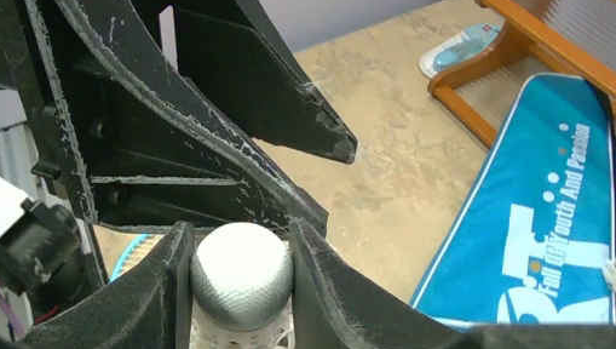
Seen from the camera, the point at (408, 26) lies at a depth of 0.874 m.
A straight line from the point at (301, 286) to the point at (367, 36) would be 0.791 m long.
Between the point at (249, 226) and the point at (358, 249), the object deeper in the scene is the point at (358, 249).
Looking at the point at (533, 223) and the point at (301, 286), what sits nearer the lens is the point at (301, 286).
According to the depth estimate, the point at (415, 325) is 0.079 m from the camera.
